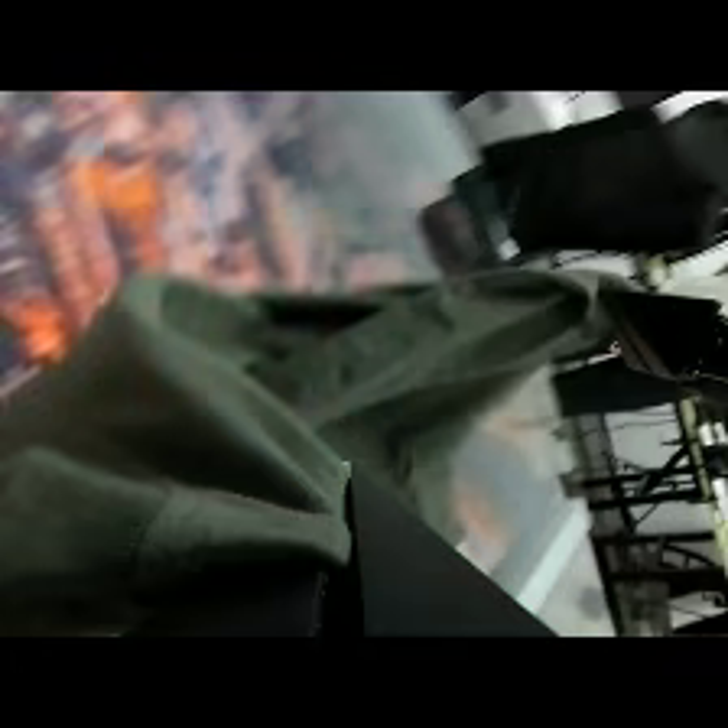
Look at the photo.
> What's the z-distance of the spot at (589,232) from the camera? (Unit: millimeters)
Around 1741mm.
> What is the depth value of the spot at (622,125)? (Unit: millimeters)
It's roughly 1612mm from the lens.
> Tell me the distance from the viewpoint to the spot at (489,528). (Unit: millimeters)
About 797mm from the camera.
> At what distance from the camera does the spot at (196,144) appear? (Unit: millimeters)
Roughly 533mm from the viewpoint.
